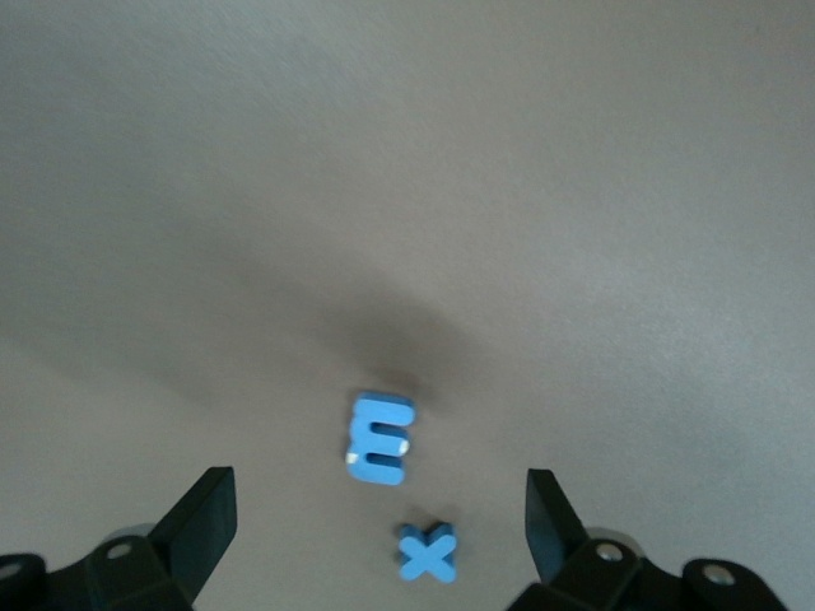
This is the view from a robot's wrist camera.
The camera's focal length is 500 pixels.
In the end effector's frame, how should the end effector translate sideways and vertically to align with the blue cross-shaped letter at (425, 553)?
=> 1.6 centimetres right, then 4.6 centimetres down
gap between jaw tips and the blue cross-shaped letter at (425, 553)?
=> 6.5 centimetres
